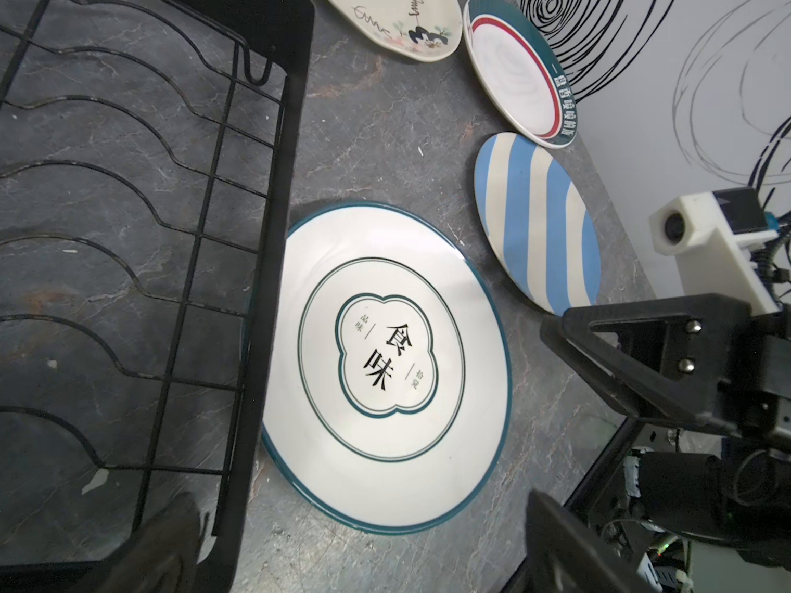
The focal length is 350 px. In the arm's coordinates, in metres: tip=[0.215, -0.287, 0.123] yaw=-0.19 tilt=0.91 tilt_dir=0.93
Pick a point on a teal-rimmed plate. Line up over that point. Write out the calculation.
Teal-rimmed plate: at (386, 408)
Going straight down, the gripper lands at: (254, 473)
Error right in the image ≈ 0.083 m
Error up in the image ≈ 0.034 m
Image right, in the arm's axes = (cos(yaw), sin(yaw)) = (cos(-0.19), sin(-0.19)) = (0.982, -0.189)
Image up, in the arm's axes = (-sin(yaw), cos(yaw)) = (0.189, 0.982)
Move = error right · image right + error up · image up = 0.083 · (0.982, -0.189) + 0.034 · (0.189, 0.982) = (0.088, 0.018) m
New position = tip + move = (0.215, -0.287) + (0.088, 0.018) = (0.303, -0.269) m
Distance to move = √(0.088² + 0.018²) = 0.090 m
Already lined up (within 0.02 m)? 0.090 ≥ 0.02, so no
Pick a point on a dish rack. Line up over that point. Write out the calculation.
Dish rack: at (85, 124)
Going straight down, the gripper lands at: (254, 473)
Error right in the image ≈ -0.108 m
Error up in the image ≈ 0.170 m
Image right, in the arm's axes = (cos(yaw), sin(yaw)) = (cos(-0.19), sin(-0.19)) = (0.982, -0.189)
Image up, in the arm's axes = (-sin(yaw), cos(yaw)) = (0.189, 0.982)
Move = error right · image right + error up · image up = -0.108 · (0.982, -0.189) + 0.170 · (0.189, 0.982) = (-0.074, 0.187) m
New position = tip + move = (0.215, -0.287) + (-0.074, 0.187) = (0.141, -0.100) m
Distance to move = √((-0.074)² + 0.187²) = 0.201 m
Already lined up (within 0.02 m)? 0.201 ≥ 0.02, so no
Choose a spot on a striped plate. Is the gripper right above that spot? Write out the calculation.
Striped plate: at (529, 202)
Going straight down, the gripper lands at: (254, 473)
Error right in the image ≈ 0.275 m
Error up in the image ≈ 0.246 m
Image right, in the arm's axes = (cos(yaw), sin(yaw)) = (cos(-0.19), sin(-0.19)) = (0.982, -0.189)
Image up, in the arm's axes = (-sin(yaw), cos(yaw)) = (0.189, 0.982)
Move = error right · image right + error up · image up = 0.275 · (0.982, -0.189) + 0.246 · (0.189, 0.982) = (0.317, 0.190) m
New position = tip + move = (0.215, -0.287) + (0.317, 0.190) = (0.532, -0.097) m
Distance to move = √(0.317² + 0.190²) = 0.370 m
Lined up (within 0.02 m)? 0.370 ≥ 0.02, so no
